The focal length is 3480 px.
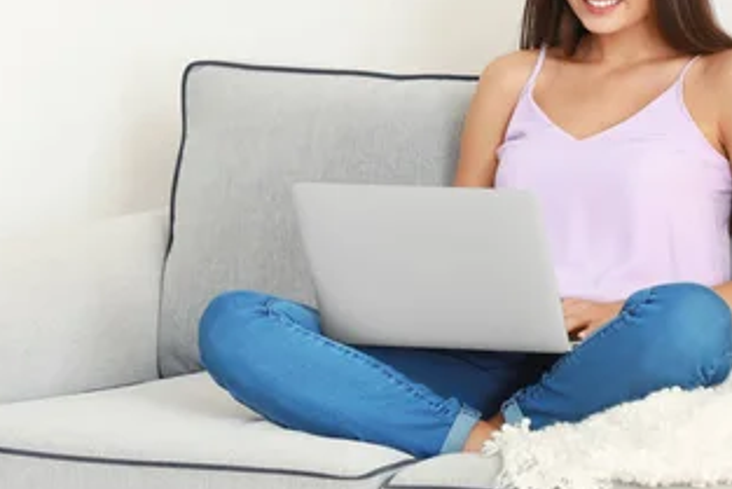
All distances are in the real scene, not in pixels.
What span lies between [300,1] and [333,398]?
1.67 metres

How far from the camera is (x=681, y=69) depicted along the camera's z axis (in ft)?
15.0

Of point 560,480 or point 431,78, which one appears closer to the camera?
point 560,480

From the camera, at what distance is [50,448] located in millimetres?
3972

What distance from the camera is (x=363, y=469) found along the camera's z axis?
3776 millimetres

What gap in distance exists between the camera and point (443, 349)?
4255mm

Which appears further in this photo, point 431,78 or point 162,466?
point 431,78

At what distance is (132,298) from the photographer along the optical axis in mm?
4763

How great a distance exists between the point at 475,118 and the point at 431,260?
0.81 m

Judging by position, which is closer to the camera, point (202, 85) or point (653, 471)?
point (653, 471)

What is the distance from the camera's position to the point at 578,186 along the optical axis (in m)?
4.50

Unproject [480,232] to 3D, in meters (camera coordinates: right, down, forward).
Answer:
(0.13, -0.01, 3.83)

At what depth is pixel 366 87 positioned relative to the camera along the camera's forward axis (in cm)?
483

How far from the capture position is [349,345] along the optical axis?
418cm

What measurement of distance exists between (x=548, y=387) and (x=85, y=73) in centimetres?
182

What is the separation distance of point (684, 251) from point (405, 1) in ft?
3.99

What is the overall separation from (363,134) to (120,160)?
1.04 meters

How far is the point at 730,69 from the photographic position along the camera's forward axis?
14.6ft

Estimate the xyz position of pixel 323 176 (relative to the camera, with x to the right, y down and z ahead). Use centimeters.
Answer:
(-6, -9, 479)

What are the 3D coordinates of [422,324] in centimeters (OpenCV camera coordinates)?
(6, 9, 400)

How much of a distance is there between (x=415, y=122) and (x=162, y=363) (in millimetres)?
487
